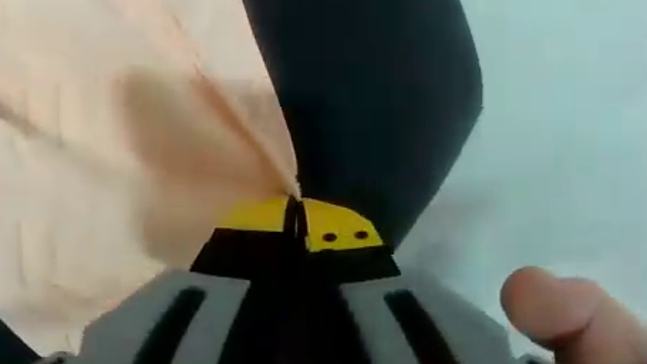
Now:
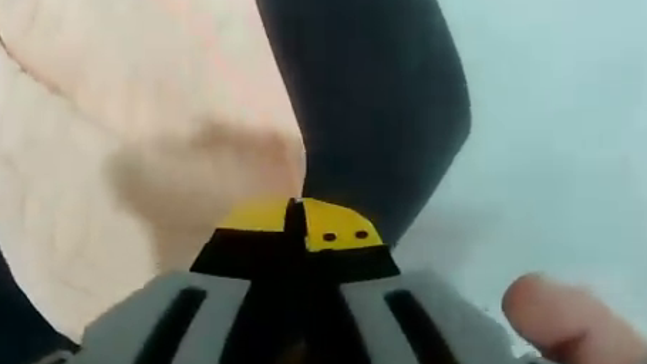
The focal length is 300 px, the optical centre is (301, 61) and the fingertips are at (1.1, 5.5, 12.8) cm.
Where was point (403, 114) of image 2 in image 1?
[408, 103]
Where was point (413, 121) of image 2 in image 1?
[419, 110]
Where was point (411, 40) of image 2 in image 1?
[421, 20]
